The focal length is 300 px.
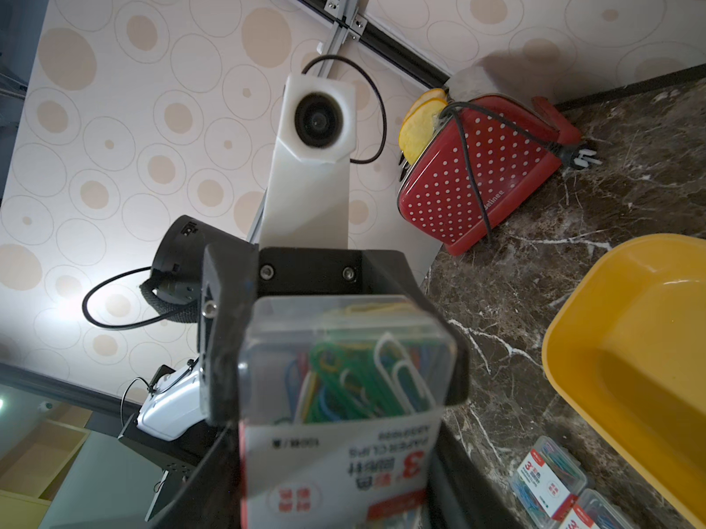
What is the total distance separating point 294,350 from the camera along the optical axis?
2.49 inches

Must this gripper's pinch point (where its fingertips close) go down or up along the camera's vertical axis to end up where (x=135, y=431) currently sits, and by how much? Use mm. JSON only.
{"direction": "down", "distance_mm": 138}

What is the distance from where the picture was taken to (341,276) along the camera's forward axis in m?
0.147

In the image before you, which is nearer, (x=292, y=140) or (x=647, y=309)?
(x=292, y=140)

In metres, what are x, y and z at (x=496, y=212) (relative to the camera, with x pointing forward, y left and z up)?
(0.543, -0.253, 0.086)

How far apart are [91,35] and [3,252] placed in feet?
1.605

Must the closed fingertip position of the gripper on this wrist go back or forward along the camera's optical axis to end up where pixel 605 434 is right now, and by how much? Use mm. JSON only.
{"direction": "forward", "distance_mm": 161}

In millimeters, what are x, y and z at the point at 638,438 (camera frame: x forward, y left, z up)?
(269, -244, -139)

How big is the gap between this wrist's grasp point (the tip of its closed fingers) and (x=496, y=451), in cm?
41.0

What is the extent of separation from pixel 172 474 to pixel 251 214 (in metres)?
0.491

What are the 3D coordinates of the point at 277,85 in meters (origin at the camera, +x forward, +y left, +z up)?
(0.642, 0.168, 0.367)

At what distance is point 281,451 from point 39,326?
96.6 cm

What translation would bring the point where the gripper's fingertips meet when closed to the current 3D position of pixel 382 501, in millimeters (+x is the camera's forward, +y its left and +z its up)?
(-18, -12, -7)

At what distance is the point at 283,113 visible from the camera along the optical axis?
0.130 m

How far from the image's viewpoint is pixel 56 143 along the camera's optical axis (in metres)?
0.592

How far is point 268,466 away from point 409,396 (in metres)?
0.037

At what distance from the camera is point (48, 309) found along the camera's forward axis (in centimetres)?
66.8

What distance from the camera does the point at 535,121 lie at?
0.454 m

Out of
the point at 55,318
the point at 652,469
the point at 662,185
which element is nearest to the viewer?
the point at 652,469

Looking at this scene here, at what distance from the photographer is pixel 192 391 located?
0.306 meters

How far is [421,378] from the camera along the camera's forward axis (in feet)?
0.237

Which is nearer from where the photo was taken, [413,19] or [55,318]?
[413,19]

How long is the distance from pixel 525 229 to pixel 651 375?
26.5 cm

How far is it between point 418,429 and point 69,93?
2.846ft

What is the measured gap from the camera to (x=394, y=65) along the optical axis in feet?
2.177

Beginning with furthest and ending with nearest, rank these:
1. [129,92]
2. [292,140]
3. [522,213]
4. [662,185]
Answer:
[129,92] > [522,213] > [662,185] > [292,140]
